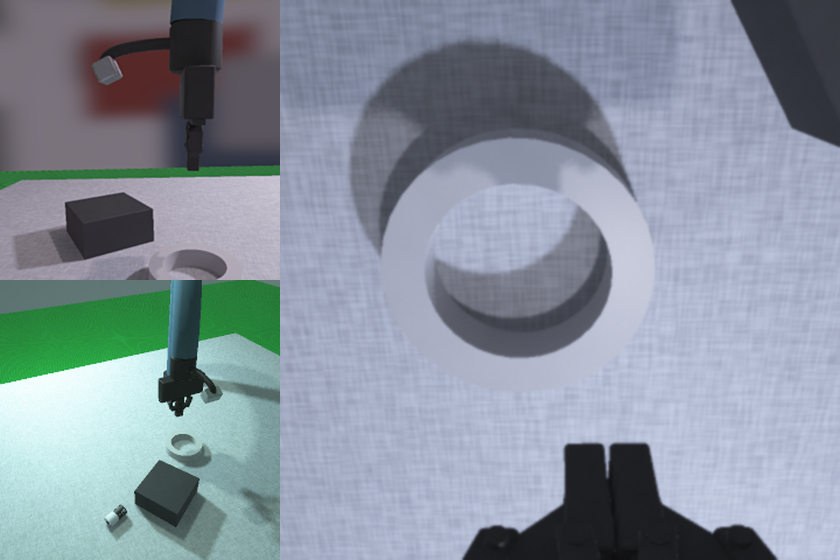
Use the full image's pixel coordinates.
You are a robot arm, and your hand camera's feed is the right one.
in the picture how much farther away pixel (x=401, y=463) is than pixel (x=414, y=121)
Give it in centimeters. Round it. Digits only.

7

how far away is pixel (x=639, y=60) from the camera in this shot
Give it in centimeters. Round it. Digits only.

23

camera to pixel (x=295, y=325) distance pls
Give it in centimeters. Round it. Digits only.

27

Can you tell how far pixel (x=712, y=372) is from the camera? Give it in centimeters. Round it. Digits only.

29

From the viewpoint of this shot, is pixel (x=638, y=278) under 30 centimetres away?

Yep.

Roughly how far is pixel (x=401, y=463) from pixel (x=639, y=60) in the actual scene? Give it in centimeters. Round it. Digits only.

22

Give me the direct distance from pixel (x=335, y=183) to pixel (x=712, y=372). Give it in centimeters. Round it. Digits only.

19

